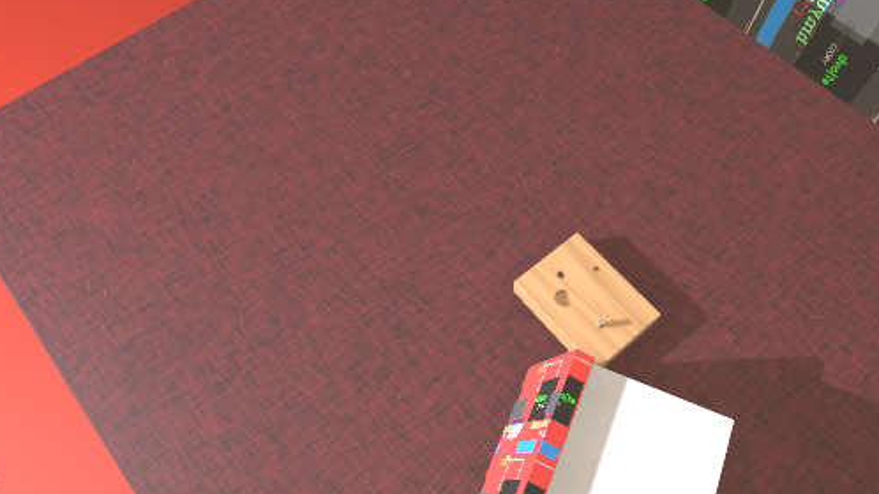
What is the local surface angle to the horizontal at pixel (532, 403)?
About 72°.
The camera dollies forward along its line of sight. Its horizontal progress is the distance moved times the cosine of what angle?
About 63°.
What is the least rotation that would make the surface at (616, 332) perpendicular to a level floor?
About 90°.
